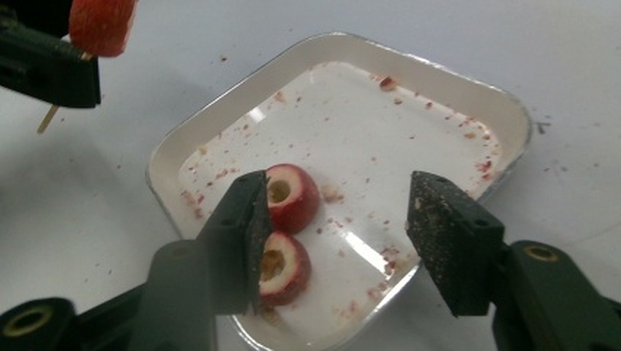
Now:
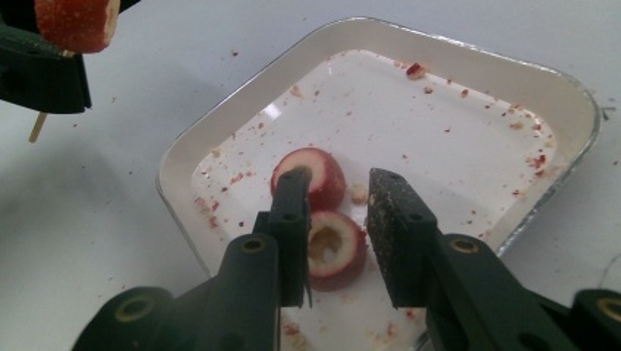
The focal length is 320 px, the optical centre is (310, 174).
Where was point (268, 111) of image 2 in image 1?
[253, 114]
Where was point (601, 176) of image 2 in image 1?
[534, 180]
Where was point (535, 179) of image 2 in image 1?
[482, 181]
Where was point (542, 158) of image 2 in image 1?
[489, 164]
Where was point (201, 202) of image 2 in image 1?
[187, 195]
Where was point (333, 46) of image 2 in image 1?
[315, 57]
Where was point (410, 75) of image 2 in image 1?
[383, 87]
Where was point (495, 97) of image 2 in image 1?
[454, 110]
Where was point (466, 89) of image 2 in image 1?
[430, 102]
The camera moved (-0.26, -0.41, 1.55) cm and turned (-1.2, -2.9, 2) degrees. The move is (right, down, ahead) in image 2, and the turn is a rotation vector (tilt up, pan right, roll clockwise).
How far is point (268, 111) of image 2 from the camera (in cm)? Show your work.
Match in image 1: (253, 114)
Lens distortion: small
Without the rotation = (253, 114) rotated by (1.2, 2.9, -2) degrees = (267, 109)
Shift in y = 109 − 111 = -2 px, too small to triangulate
Depth ≈ 18.8 cm
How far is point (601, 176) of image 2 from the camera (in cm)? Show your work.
Match in image 1: (534, 180)
Lens distortion: small
Without the rotation = (534, 180) rotated by (1.2, 2.9, -2) degrees = (559, 165)
Shift in x = 559 − 601 = -42 px
Pixels from centre = 559 − 310 = 249 px
Depth = (focal length × move right − pixels from centre × move ahead) ÷ shift = (320 × (-0.26) − 249 × 1.55) ÷ (-42) = (-83.2 − 385.95) ÷ (-42) = -469.15 ÷ (-42) = 11.2 cm
